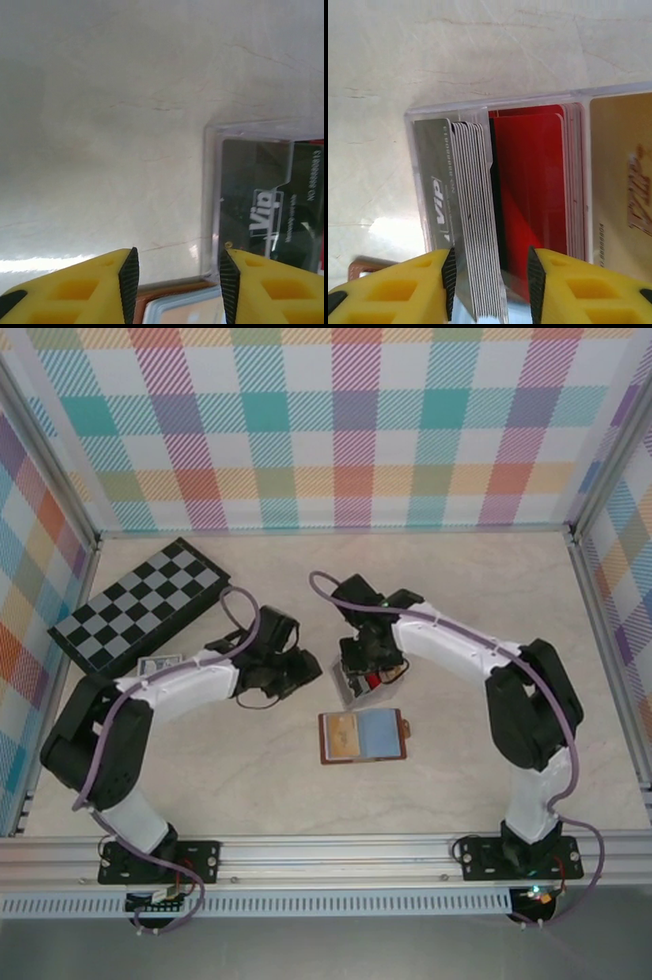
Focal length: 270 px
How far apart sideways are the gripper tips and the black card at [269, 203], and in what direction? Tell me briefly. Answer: 51 mm to the right, approximately.
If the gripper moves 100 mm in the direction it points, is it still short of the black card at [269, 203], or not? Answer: No
